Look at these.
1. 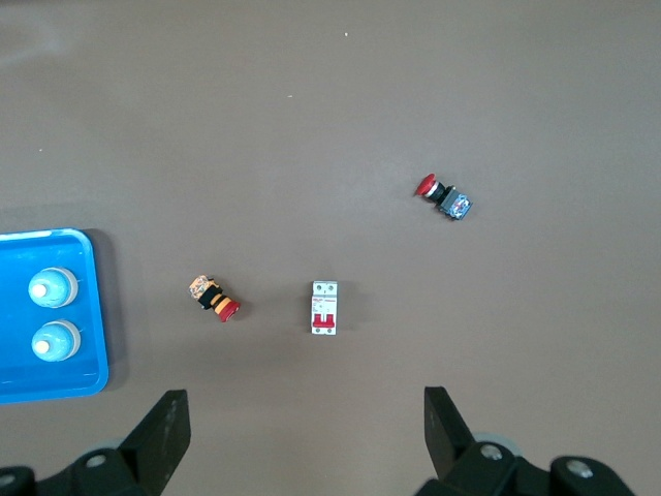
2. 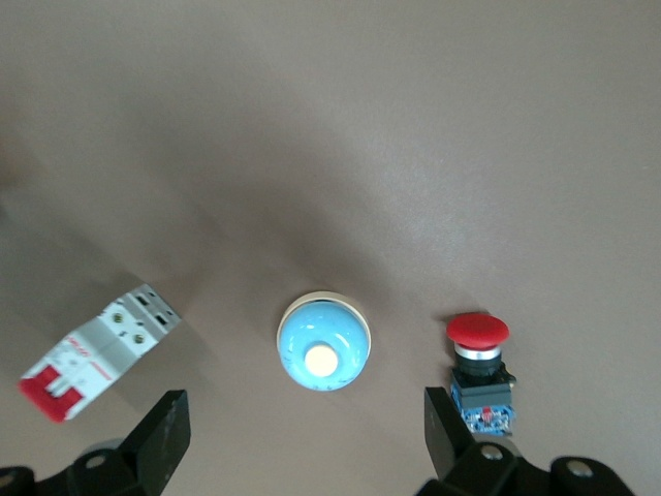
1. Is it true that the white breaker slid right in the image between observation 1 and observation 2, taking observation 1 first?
No
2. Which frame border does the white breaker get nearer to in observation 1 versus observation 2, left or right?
Right
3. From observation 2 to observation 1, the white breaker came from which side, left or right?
Left
